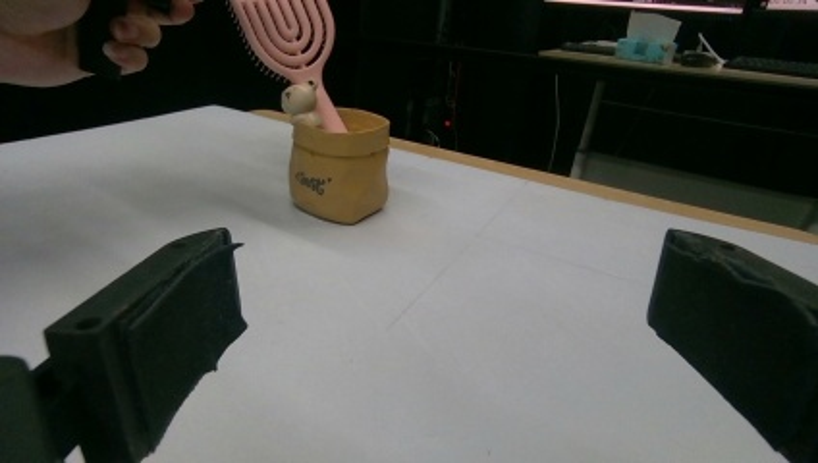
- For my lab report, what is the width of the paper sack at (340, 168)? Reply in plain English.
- Probably around 7.7 centimetres.
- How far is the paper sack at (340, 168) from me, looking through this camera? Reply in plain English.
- Depth: 31.4 centimetres.
